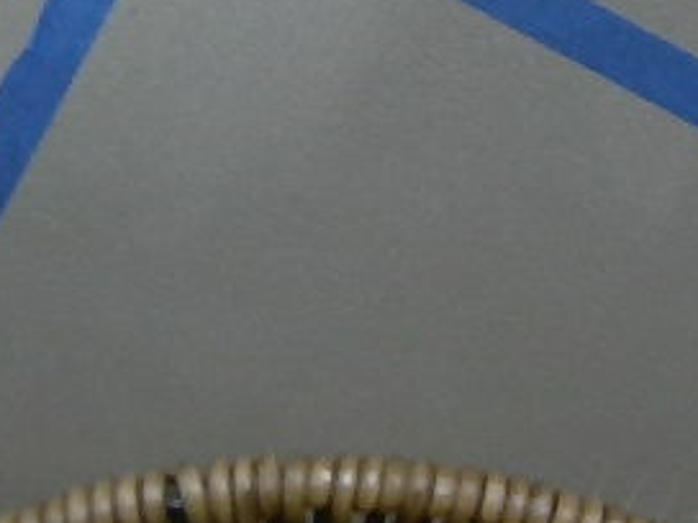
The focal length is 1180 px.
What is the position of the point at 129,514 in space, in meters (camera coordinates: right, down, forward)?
(-0.028, 0.032, 0.157)

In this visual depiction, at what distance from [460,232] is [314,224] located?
0.024 m

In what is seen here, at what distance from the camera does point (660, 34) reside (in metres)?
0.191

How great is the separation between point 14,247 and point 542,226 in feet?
0.280

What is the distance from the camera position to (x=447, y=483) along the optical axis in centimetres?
16.2

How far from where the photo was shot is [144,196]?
0.618 ft

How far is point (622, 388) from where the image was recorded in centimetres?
20.2

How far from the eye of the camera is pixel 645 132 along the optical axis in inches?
7.64

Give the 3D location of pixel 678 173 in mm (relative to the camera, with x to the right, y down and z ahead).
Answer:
(54, -15, 196)

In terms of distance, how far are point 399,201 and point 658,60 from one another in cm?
4.8

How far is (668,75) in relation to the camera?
193 millimetres

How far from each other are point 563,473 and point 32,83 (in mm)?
108

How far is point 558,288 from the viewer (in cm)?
19.7

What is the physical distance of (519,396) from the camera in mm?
200

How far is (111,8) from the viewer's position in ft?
0.599

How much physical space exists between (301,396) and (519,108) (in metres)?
0.059

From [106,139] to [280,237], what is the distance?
0.032 m

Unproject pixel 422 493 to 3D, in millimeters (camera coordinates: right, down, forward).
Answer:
(9, 30, 157)
